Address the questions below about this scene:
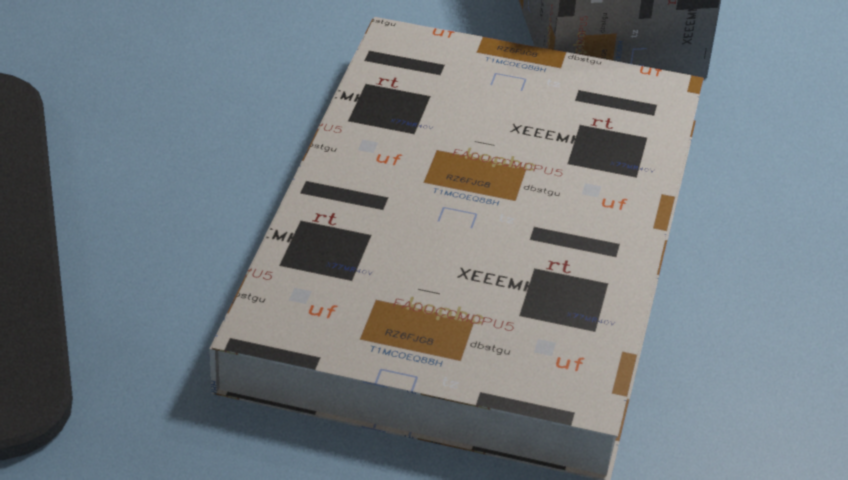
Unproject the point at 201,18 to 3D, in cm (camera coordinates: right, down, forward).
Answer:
(-10.2, -10.2, 84.5)

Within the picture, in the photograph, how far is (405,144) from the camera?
744 mm

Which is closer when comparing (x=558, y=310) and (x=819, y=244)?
(x=558, y=310)

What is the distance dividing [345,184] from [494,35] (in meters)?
0.156

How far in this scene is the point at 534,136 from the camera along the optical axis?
0.752 meters

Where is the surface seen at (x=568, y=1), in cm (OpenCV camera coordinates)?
(6.2, -10.2, 78.6)

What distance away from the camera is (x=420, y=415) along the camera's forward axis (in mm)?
651

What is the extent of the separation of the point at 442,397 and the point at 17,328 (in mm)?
162

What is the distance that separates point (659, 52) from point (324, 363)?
24.9cm

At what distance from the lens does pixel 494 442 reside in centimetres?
65.0

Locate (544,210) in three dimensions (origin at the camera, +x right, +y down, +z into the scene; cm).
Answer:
(4.7, -1.2, 71.7)

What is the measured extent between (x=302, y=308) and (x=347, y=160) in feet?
0.286

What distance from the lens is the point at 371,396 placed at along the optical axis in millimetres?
651

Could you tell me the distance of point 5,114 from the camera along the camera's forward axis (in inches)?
30.30

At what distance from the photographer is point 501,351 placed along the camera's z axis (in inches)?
25.90

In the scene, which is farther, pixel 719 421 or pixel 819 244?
pixel 819 244

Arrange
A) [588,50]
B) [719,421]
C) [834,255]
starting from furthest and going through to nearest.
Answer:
[588,50] → [834,255] → [719,421]

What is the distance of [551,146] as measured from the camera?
74.7cm

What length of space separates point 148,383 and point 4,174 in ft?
0.411

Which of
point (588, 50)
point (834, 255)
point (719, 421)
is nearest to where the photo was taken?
point (719, 421)

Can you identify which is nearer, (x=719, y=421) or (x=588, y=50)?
(x=719, y=421)

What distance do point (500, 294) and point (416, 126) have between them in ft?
0.341

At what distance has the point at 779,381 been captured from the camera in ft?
2.253
